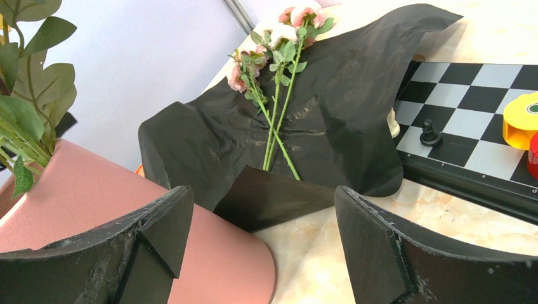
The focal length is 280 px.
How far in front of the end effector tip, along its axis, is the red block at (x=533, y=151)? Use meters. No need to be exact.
0.06 m
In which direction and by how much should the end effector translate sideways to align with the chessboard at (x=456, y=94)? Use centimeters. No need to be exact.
right: 22 cm
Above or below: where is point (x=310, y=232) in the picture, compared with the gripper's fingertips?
below
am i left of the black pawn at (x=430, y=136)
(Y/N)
Y
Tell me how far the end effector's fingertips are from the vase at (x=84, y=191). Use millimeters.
131 mm
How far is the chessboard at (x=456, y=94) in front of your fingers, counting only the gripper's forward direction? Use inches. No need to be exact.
7 in
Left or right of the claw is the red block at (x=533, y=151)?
right
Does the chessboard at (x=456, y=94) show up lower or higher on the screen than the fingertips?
higher
